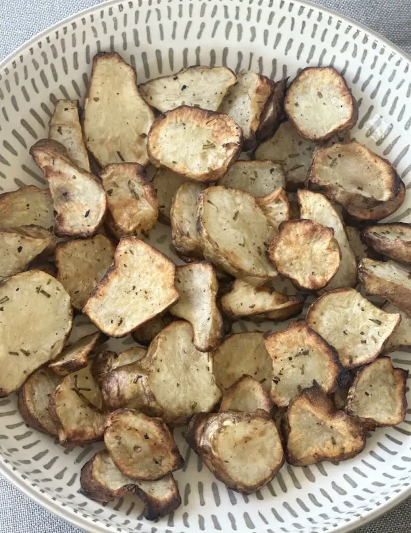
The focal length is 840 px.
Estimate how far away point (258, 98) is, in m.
0.404
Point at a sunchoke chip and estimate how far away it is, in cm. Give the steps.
Position in the image: (115, 113)
Opposite edges: (108, 52), (122, 161)
Span in pixels = √((122 - 108)² + (161 - 52)²) = 110 px
True span ≈ 5.3 cm
Depth = focal length × true span / span in pixels = 840 × 5.3 / 110 = 40.5 cm
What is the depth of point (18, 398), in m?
0.375
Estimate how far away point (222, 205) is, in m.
0.389
